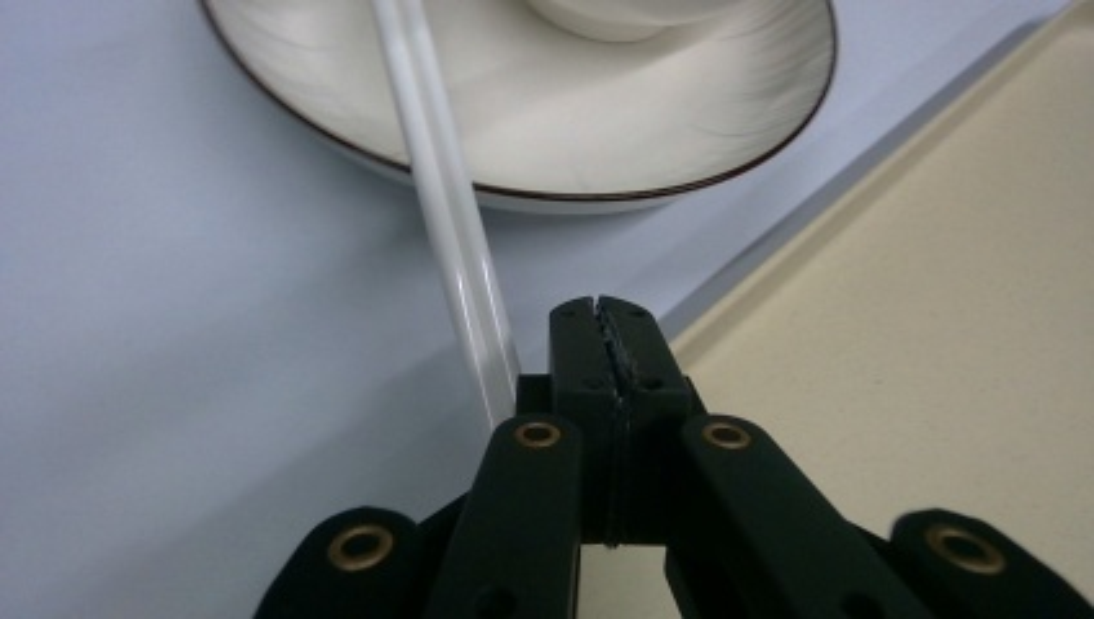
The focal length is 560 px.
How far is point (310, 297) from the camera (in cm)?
14.0
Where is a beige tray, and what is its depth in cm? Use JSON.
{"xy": [899, 344], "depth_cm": 15.7}
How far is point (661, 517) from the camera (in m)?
0.08
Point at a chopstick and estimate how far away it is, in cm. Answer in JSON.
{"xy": [442, 181], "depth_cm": 10.3}
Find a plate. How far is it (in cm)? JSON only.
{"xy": [610, 125], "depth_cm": 16.9}
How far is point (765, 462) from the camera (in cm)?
6.3
